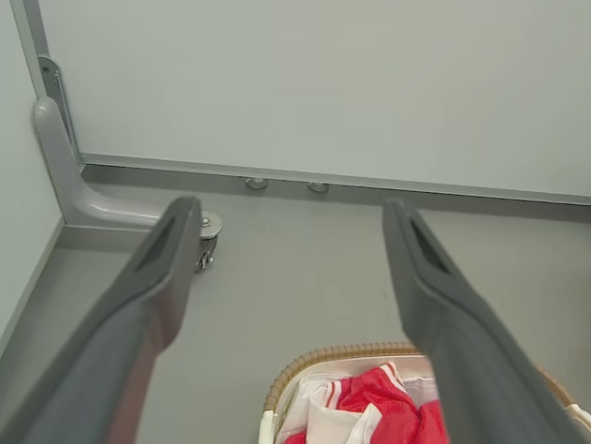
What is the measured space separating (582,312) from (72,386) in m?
0.81

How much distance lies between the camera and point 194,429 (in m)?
0.52

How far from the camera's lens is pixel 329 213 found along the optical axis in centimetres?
78.7

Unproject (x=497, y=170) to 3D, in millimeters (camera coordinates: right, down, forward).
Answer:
(326, -84, 741)

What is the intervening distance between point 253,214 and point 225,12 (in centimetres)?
33.0

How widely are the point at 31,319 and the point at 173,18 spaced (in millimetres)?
422

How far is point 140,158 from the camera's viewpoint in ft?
2.28

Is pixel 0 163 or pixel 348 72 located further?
pixel 348 72

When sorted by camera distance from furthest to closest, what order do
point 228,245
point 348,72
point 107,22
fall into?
1. point 228,245
2. point 348,72
3. point 107,22

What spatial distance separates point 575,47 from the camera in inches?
23.37

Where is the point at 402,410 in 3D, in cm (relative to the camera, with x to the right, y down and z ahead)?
(9.8, 17.2, 43.3)

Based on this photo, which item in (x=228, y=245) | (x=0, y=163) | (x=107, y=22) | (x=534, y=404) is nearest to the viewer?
(x=534, y=404)

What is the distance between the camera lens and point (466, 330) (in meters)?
0.08

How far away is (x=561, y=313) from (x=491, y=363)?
2.445 ft

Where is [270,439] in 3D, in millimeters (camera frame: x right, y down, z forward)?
(-19, 172, 373)

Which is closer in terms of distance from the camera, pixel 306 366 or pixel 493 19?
pixel 306 366

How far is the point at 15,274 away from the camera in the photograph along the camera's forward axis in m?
0.48

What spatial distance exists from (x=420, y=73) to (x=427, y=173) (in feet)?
0.60

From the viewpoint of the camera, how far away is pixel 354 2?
0.54 meters

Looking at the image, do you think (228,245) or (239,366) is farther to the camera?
(228,245)

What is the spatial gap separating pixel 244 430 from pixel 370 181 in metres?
0.41

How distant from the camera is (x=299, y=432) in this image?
0.45 meters

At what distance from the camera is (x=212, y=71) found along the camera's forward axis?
23.41 inches
